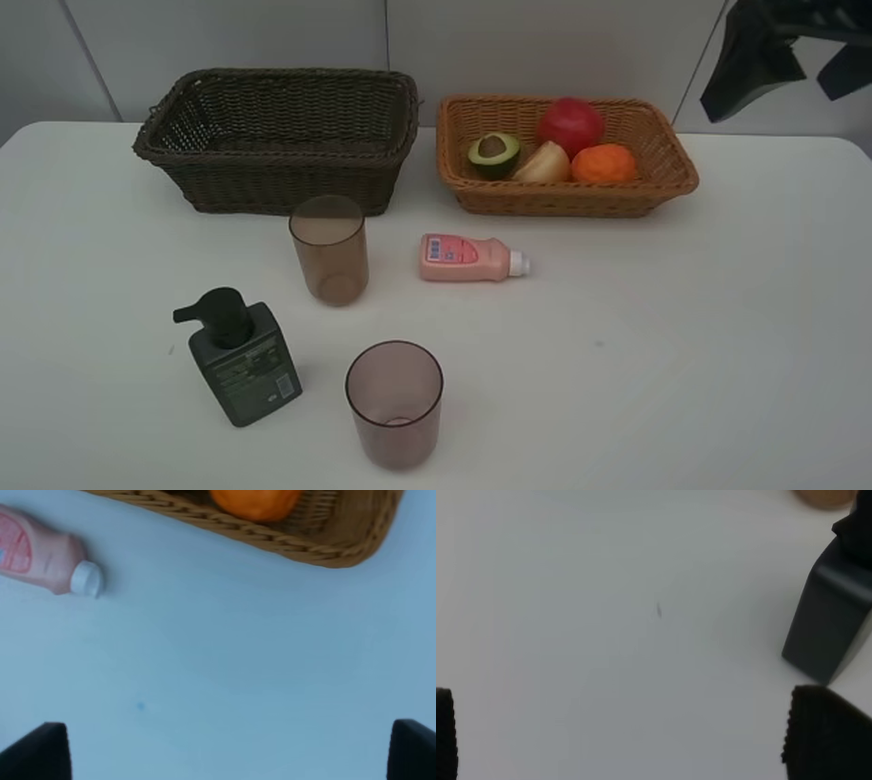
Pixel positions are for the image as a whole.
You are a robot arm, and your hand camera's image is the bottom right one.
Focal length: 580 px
[INFO] the pump bottle at x=853, y=589 horizontal offset from tool tip: 11.6 cm to the right.
[INFO] end effector to the pump bottle at x=853, y=589 axial: 14.9 cm.
